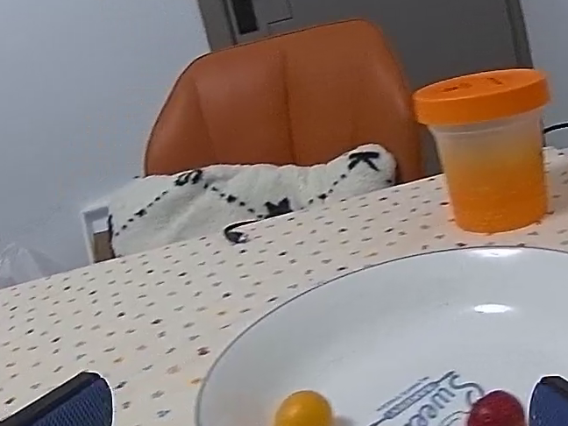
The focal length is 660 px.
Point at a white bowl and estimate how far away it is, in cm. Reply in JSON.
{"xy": [563, 293], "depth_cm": 31.2}
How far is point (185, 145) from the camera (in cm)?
107.4
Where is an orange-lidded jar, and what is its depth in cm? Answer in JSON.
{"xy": [488, 148], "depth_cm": 45.3}
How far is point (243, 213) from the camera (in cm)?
96.4
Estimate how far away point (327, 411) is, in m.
0.282
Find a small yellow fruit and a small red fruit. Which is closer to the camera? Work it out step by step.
Small yellow fruit: at (301, 417), depth: about 27.8 cm
Small red fruit: at (494, 420), depth: about 24.0 cm
Compare the depths: 24.0 < 27.8
Closer: small red fruit
